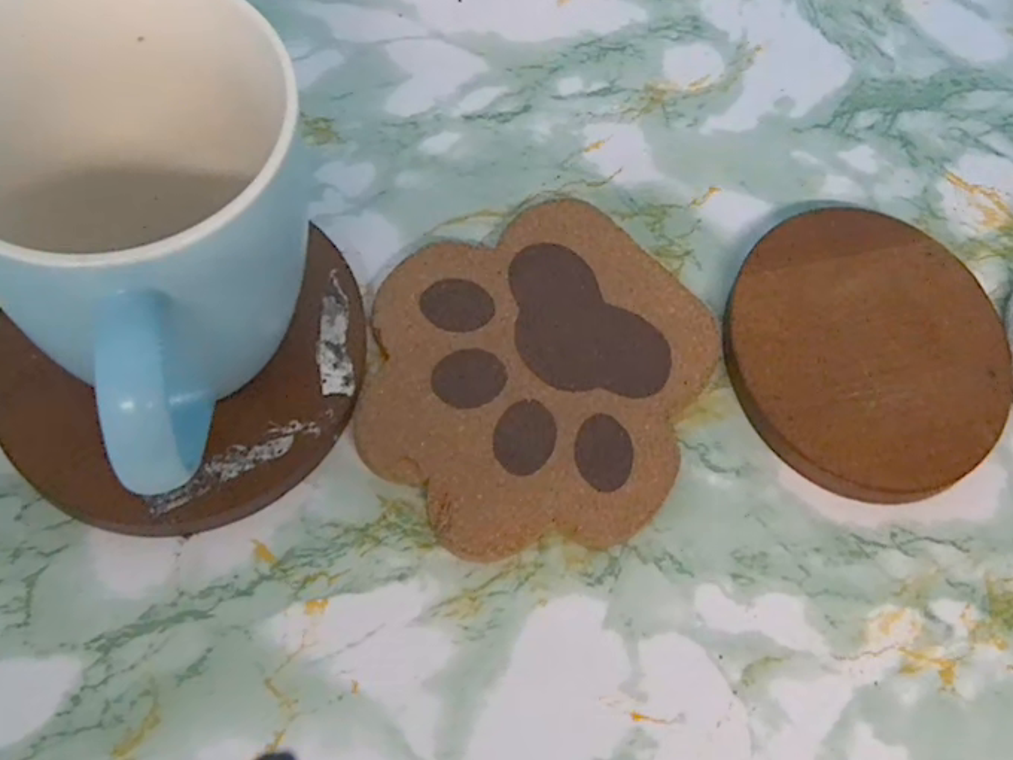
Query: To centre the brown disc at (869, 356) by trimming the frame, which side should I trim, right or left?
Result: Left
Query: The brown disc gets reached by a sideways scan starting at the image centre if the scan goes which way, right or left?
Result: Right
